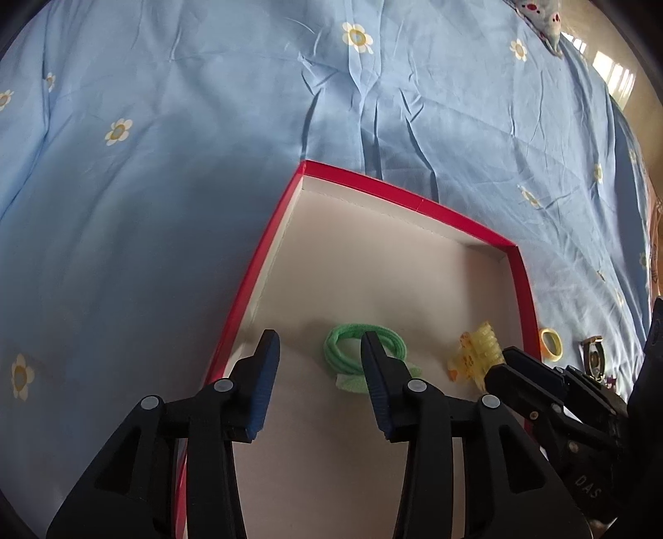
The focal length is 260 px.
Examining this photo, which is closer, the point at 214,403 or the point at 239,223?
the point at 214,403

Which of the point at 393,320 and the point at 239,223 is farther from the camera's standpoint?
the point at 239,223

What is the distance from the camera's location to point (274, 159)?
23.7 cm

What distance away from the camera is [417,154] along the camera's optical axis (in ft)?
0.839

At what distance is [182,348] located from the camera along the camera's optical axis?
13.1cm

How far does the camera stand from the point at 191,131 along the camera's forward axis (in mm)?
233

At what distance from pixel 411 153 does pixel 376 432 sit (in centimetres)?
27.2

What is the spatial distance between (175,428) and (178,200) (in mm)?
188

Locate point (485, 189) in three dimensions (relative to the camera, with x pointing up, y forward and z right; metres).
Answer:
(0.099, 0.245, 0.196)

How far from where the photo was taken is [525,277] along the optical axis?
17.0 centimetres

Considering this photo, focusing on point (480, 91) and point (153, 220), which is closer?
point (153, 220)

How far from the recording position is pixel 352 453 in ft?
0.359

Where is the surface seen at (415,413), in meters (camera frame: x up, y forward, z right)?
(-0.044, 0.068, 0.030)

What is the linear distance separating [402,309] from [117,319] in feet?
0.637

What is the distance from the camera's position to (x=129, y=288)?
0.145 m

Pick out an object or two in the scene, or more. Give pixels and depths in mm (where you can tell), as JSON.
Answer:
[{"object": "green hair tie", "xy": [350, 353]}, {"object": "red box", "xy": [523, 290], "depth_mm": 168}]

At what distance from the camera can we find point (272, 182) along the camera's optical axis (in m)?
0.218

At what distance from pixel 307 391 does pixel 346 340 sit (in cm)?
3.6
